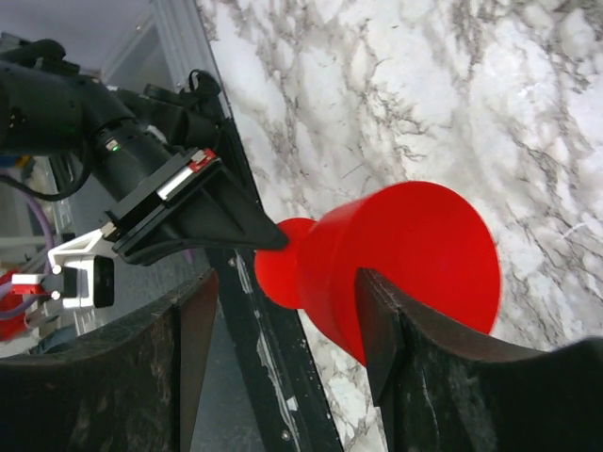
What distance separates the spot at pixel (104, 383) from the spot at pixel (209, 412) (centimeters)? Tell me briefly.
Estimated: 57.5 cm.
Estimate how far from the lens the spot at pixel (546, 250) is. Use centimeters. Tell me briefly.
31.8 cm or so.
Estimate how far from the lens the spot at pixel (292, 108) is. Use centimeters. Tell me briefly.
Depth: 46.6 cm.
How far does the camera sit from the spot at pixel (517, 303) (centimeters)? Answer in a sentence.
I'd say 33.1 cm.
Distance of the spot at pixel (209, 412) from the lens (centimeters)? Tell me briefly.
Somewhere near 56.3 cm.
